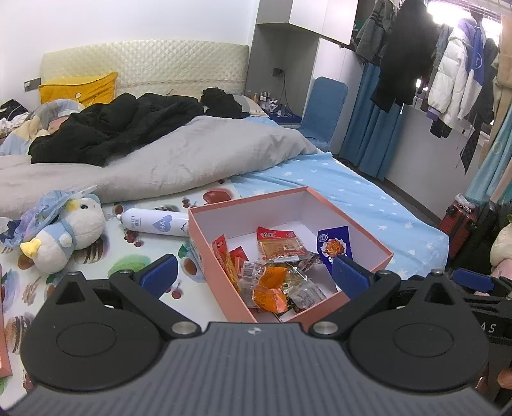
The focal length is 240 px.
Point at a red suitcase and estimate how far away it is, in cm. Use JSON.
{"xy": [461, 221], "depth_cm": 124.3}
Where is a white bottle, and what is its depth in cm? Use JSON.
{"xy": [154, 222], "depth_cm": 53.4}
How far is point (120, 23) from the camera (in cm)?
125.2
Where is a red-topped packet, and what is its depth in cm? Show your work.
Pixel: (278, 240)
Edges: (257, 245), (298, 238)
Apparent size = √((298 − 257)² + (245 − 238)²) = 42 px
Real size ≈ 10.5 cm
Depth = focal length × real size ÷ apparent size = 240 × 10.5 ÷ 42 = 60.0 cm
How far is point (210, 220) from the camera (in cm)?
53.1
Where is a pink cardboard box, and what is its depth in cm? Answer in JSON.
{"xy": [363, 233], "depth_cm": 50.5}
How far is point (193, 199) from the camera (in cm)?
70.3
